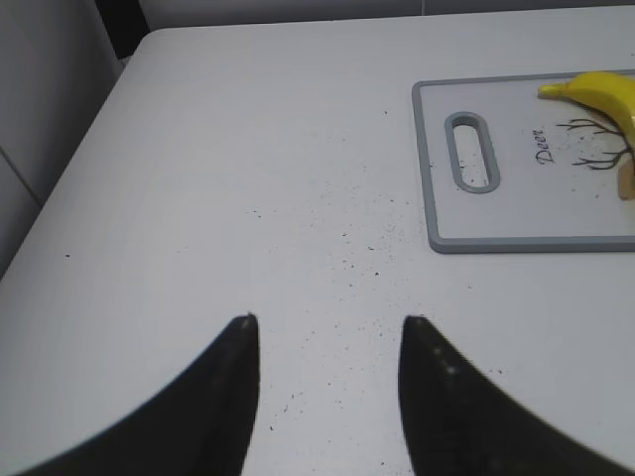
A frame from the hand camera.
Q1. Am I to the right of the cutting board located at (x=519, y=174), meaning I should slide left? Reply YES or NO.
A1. NO

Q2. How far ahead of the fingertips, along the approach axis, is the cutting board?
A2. 12.8 inches

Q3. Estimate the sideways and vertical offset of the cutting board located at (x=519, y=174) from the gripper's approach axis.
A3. right by 6.8 inches, down by 1.5 inches

